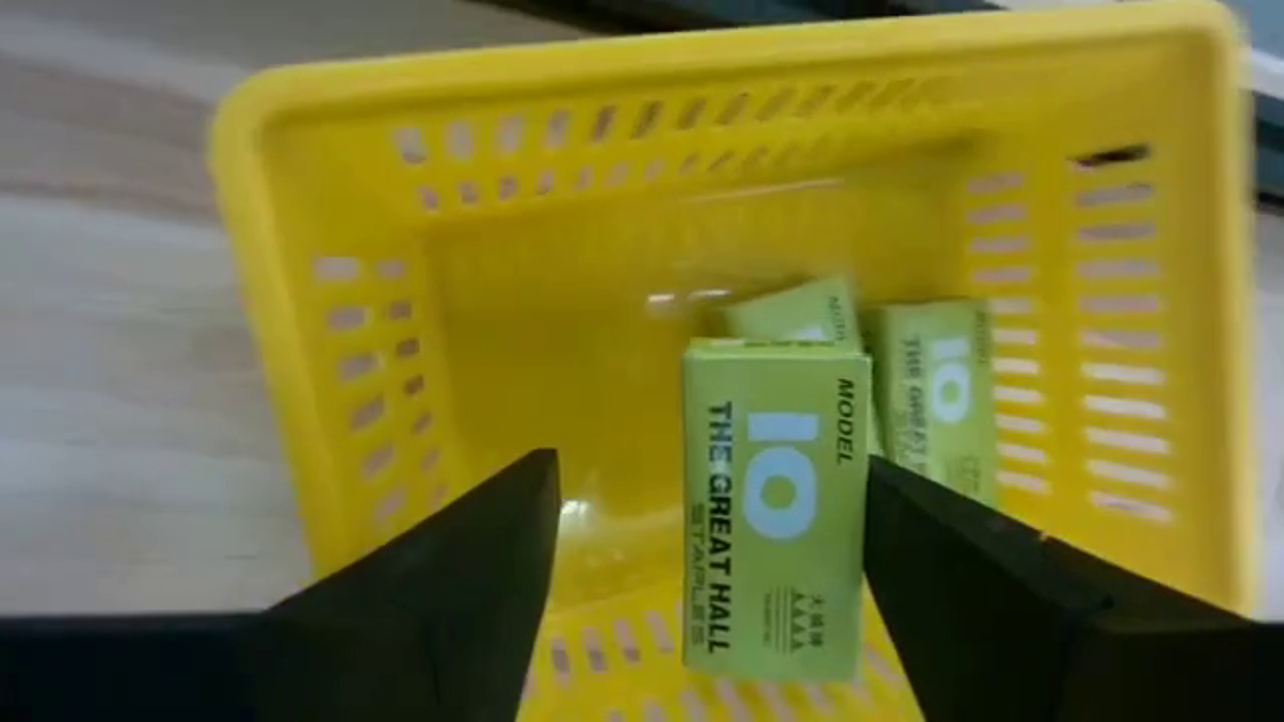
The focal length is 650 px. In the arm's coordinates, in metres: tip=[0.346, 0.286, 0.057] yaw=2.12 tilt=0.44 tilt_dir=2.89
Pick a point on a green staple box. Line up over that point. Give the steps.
Green staple box: pixel (773, 500)
Where the gripper would land: (707, 480)
Offset right in the picture ≈ 0.003 m
Offset up in the picture ≈ 0.001 m
Picture right, in the arm's axes = (cos(yaw), sin(yaw)) = (cos(2.12), sin(2.12)) = (-0.522, 0.853)
Picture up, in the arm's axes = (-sin(yaw), cos(yaw)) = (-0.853, -0.522)
Move = offset right × picture right + offset up × picture up = 0.003 × (-0.522, 0.853) + 0.001 × (-0.853, -0.522) = (-0.002, 0.002) m
Target = tip + move = (0.346, 0.286) + (-0.002, 0.002) = (0.344, 0.288) m
Length of the move = √((-0.002)² + 0.002²) = 0.003 m
Lined up before moving (within 0.02 m)? 0.003 < 0.02, so yes
